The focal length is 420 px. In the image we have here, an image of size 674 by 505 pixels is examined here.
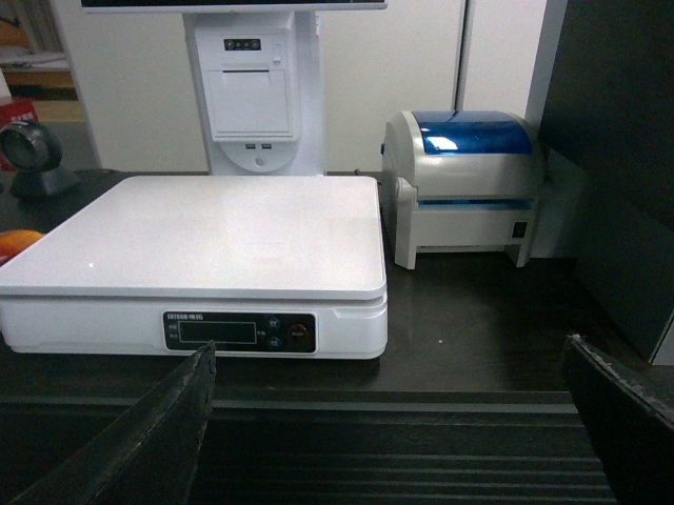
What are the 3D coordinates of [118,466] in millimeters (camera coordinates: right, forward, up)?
(-35, 66, -32)

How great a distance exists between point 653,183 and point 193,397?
0.340 meters

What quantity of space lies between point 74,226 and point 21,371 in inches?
6.29

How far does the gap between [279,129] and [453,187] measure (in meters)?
0.267

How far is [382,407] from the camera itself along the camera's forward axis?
38.0cm

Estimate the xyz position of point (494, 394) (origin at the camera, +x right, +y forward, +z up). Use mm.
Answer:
(131, 372, -115)

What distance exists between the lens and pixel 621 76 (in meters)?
0.333

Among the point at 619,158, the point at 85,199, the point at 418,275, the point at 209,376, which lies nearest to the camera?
the point at 209,376

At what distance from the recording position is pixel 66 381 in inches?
15.02

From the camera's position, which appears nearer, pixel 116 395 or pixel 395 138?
pixel 116 395

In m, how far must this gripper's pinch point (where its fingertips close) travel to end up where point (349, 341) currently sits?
0.275

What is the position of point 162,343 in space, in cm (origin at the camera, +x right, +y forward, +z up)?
(-16.0, 37.5, -7.1)

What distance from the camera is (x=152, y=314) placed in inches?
14.37

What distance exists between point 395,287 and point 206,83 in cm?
37.4

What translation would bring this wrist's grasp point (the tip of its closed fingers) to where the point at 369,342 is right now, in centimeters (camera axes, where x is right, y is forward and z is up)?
(1.3, 27.4, -4.7)

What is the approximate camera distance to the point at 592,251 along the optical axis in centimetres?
48.7

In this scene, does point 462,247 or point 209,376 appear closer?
point 209,376

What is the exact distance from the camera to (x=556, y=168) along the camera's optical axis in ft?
1.611

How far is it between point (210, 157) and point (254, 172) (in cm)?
7.3

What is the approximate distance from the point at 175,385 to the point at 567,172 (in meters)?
0.519

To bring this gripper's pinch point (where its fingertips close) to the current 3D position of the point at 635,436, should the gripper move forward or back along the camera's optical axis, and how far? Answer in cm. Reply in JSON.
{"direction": "back", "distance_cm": 2.5}

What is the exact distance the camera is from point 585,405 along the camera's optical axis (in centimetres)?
8.9

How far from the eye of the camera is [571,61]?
0.419m

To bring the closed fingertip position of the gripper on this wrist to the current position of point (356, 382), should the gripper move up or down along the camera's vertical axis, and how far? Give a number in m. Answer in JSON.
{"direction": "down", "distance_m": 0.084}

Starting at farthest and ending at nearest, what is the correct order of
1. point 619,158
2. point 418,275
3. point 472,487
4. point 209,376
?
point 418,275 → point 472,487 → point 619,158 → point 209,376

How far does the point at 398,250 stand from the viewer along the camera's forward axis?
0.542m

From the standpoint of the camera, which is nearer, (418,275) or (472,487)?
(472,487)
